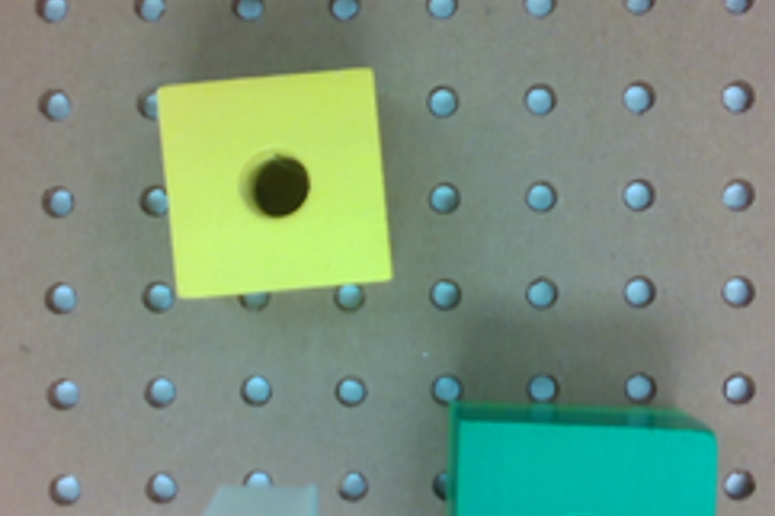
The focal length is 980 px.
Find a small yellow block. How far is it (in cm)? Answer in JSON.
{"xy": [270, 158], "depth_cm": 23.7}
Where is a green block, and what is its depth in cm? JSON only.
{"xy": [581, 507], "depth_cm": 22.8}
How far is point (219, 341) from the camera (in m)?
0.258
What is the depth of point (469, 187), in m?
0.257
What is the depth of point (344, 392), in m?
0.261
